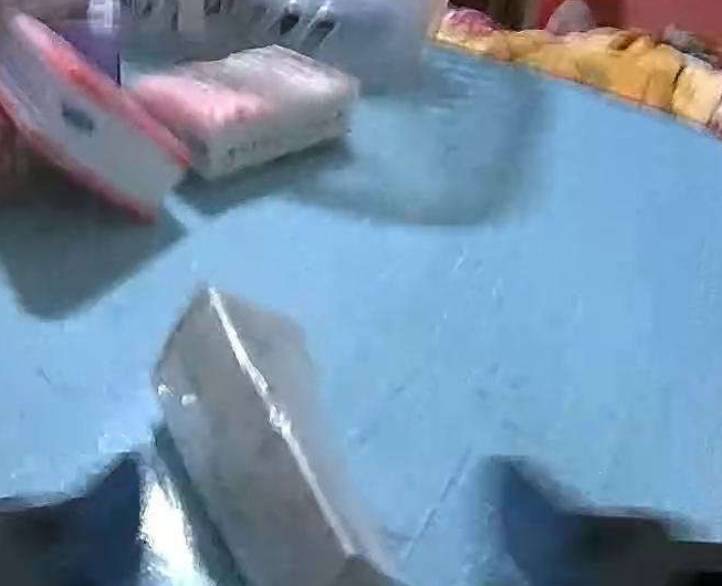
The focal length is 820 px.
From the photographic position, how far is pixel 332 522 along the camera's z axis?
11.8 cm

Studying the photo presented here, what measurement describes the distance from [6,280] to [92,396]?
0.056m

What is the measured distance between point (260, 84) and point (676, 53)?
3.584ft

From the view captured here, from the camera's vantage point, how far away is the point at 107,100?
0.222m

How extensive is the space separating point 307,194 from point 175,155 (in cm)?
5.4

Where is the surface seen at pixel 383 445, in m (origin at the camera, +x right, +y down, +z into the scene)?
(0.005, 0.035, 0.189)

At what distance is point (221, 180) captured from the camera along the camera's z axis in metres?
0.280

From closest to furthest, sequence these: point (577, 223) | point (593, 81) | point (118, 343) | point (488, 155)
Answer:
point (118, 343) < point (577, 223) < point (488, 155) < point (593, 81)

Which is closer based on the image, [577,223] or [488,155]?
[577,223]

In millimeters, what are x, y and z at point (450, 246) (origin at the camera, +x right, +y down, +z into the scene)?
(29, -15, 267)

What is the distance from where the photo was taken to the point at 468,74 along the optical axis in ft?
1.336

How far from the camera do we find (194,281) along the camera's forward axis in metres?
0.229

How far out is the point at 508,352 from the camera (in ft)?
0.735

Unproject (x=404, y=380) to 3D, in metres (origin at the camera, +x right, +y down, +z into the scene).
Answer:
(0.011, 0.022, 0.209)

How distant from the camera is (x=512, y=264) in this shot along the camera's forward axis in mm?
261

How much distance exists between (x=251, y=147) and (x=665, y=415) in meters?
0.161

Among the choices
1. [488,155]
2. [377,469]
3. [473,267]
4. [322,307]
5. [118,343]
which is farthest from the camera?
[488,155]

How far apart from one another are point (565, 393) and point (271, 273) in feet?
0.296

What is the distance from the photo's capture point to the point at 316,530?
0.390 feet

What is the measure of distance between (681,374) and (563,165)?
0.130 meters

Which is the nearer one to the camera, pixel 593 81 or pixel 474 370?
pixel 474 370

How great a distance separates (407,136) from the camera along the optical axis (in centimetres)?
33.3
